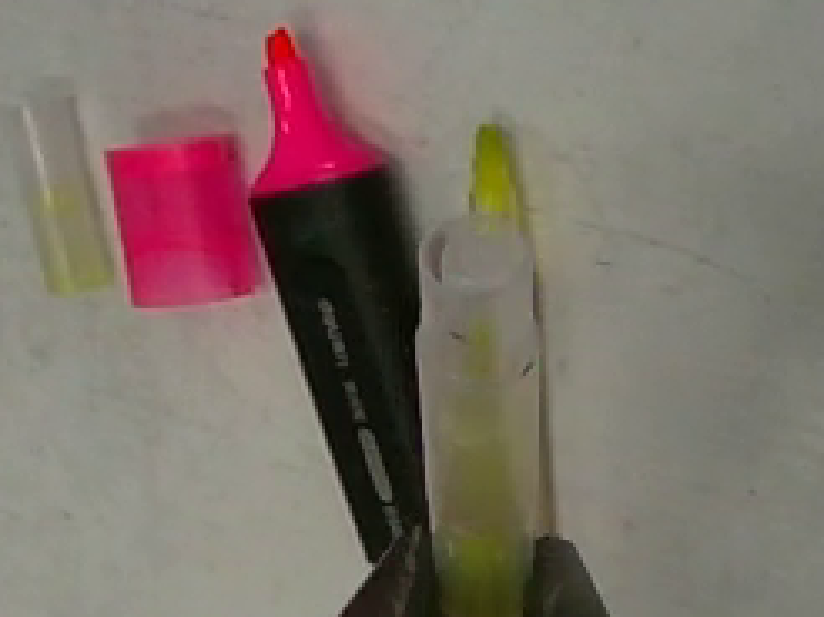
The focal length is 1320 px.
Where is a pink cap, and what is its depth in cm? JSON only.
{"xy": [182, 212], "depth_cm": 24.4}
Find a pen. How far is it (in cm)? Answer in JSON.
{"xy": [329, 222], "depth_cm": 22.7}
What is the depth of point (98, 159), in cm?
26.7
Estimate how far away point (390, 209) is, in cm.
23.1
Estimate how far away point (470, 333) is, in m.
0.12
